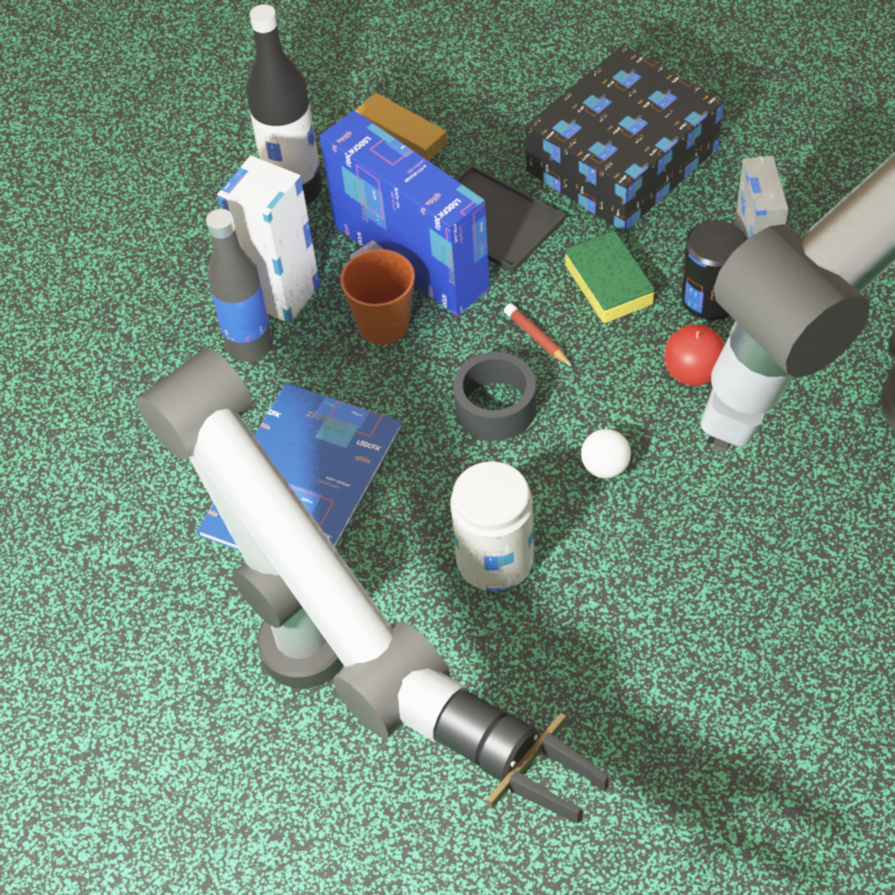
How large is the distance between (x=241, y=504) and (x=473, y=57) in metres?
1.061

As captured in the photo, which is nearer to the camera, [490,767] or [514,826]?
[490,767]

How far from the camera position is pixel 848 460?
201.2 centimetres

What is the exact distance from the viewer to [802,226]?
2221mm

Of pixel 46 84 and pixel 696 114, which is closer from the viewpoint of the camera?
pixel 696 114

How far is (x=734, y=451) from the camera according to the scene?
79.83 inches

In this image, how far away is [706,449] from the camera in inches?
79.97

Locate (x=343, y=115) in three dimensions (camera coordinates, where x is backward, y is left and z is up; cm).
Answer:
(-238.3, 14.5, 46.0)

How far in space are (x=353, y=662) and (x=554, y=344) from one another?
2.197 ft

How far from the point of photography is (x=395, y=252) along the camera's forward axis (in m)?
2.112

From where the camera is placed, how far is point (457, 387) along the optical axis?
2043 mm

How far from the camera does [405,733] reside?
1.843 metres

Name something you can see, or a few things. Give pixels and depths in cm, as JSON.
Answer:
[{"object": "sponge", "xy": [609, 277], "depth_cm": 215.2}, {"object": "ball", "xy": [606, 453], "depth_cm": 197.3}]

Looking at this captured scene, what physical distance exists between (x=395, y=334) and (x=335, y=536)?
0.973ft

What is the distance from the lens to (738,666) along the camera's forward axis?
186.7 cm

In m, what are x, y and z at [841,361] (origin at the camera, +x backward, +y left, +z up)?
(-2.095, -0.481, 0.105)

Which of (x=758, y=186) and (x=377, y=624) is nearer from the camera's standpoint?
(x=377, y=624)

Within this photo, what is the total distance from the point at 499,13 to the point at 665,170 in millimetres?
429
